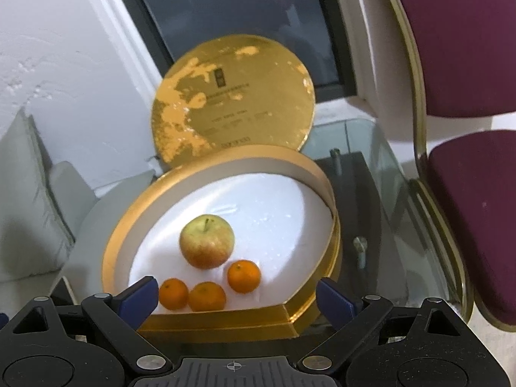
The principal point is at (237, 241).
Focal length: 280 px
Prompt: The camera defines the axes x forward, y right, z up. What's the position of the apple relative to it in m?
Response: (0.374, -0.040, -0.027)

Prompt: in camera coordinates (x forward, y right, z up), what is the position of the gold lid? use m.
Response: (0.554, -0.003, 0.274)

